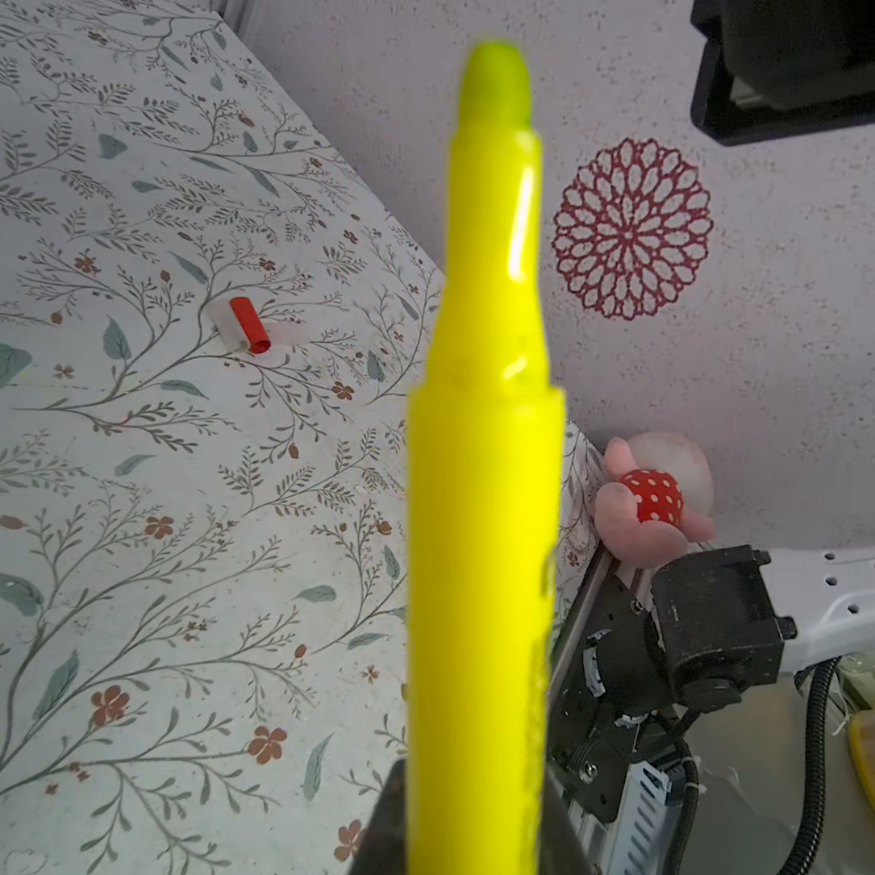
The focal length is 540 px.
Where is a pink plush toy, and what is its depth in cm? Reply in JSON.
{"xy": [656, 504], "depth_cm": 52.8}
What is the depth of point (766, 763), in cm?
52.7
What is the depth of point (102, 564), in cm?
27.2
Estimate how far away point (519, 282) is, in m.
0.050
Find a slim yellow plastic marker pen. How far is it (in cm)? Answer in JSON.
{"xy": [489, 410], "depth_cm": 4.8}
